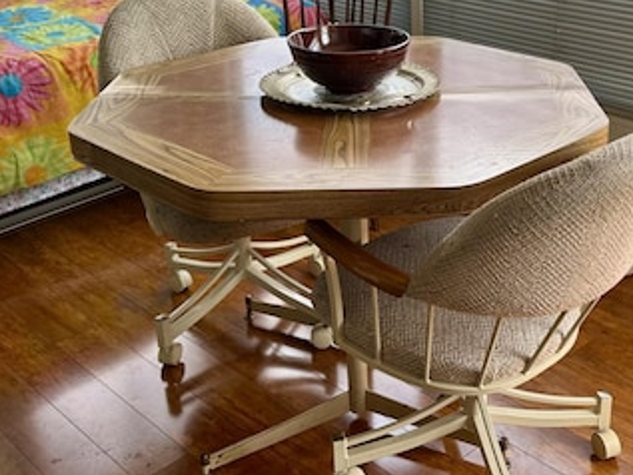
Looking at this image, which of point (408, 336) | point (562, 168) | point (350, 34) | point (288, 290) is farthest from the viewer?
point (288, 290)

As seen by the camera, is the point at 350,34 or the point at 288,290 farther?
the point at 288,290

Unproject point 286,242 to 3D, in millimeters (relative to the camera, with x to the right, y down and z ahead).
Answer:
(-86, 12, 2752)

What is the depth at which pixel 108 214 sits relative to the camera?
3.34 meters

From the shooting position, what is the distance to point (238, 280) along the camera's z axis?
2.50 m

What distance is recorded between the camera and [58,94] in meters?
3.00

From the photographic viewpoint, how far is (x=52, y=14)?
3.38 metres

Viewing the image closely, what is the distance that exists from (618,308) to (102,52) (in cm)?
157

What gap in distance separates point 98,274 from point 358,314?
145 centimetres

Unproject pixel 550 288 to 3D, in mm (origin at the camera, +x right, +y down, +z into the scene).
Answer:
(373, 83, 1406)

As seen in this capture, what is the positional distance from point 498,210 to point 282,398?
1.10 m

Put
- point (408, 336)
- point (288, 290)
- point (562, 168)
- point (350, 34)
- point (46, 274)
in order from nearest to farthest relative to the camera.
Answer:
point (562, 168), point (408, 336), point (350, 34), point (288, 290), point (46, 274)

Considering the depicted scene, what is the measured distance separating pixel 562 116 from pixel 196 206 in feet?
2.48

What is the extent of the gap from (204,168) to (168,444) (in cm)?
83

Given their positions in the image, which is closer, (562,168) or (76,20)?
(562,168)

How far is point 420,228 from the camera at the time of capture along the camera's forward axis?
1954mm

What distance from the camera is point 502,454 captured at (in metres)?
1.84

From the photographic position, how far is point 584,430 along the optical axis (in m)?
2.05

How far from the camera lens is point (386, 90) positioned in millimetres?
1930

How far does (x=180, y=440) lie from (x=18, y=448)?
36 centimetres

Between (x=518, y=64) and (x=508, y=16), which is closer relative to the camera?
(x=518, y=64)

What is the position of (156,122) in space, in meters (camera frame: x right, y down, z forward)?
(-0.32, -0.23, 1.84)

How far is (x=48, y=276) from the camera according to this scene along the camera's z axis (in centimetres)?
296
